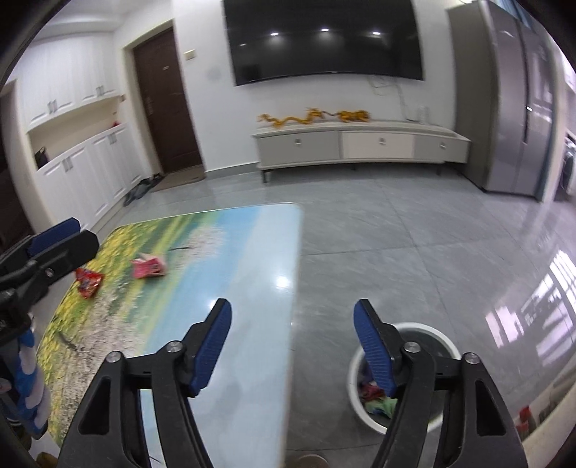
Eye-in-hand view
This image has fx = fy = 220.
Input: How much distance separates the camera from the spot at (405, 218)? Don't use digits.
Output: One hundred fourteen centimetres
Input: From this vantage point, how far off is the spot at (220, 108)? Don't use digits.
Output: One hundred fifty-eight centimetres
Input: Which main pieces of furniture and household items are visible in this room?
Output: Table, low cabinet, television, refrigerator, bin, wall cupboards
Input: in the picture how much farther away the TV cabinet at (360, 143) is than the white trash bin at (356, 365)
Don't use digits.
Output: One hundred twelve centimetres
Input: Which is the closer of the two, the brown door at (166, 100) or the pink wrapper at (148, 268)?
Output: The pink wrapper
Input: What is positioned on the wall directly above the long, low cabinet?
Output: A large black television is mounted above the low cabinet.
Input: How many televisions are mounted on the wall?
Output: One television
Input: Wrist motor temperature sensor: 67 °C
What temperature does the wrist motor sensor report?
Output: 67 °C
